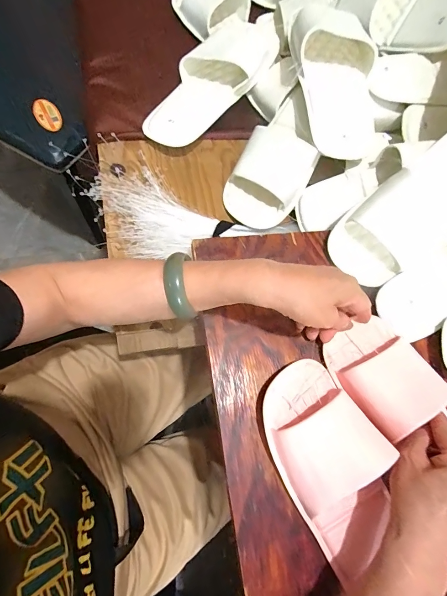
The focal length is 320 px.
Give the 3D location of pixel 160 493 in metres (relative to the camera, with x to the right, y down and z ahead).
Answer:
(-0.088, 0.270, 0.450)

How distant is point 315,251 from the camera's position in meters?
0.405

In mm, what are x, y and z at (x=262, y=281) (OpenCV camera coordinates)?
(34, -14, 283)

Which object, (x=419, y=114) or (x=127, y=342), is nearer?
(x=127, y=342)

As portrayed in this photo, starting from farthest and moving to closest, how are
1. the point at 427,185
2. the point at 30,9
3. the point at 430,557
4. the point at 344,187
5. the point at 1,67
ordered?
the point at 1,67 → the point at 30,9 → the point at 344,187 → the point at 427,185 → the point at 430,557

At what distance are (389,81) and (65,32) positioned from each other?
86.4 centimetres

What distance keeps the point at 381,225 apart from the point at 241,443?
0.290 meters

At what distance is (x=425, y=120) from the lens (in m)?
0.456

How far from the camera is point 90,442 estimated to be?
39.9 centimetres

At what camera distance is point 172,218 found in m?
0.420

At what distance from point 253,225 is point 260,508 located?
1.078 ft

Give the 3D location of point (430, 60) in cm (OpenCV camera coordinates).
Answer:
(31.0, -35.7, 48.2)

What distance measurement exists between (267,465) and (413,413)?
0.148 meters

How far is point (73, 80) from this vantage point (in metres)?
0.984

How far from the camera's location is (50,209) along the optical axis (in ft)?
3.365

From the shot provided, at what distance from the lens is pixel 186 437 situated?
538mm

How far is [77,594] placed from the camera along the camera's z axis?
0.848 ft

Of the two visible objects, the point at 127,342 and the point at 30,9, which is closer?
the point at 127,342

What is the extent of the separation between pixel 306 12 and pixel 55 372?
0.610 metres

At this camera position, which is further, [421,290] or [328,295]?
[421,290]

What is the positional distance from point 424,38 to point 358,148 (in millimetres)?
219

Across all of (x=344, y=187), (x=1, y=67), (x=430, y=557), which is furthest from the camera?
(x=1, y=67)

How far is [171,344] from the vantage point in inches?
15.59
